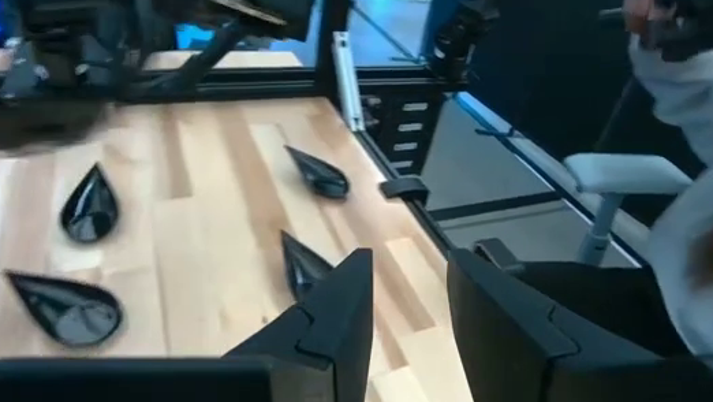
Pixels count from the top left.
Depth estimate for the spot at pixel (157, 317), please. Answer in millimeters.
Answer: 365 mm
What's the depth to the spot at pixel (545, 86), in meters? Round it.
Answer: 2.24 m
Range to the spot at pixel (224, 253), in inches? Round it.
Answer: 17 in
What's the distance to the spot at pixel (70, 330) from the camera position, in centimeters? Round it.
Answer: 34 cm
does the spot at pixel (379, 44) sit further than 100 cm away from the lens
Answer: Yes
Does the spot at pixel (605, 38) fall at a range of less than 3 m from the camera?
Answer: Yes
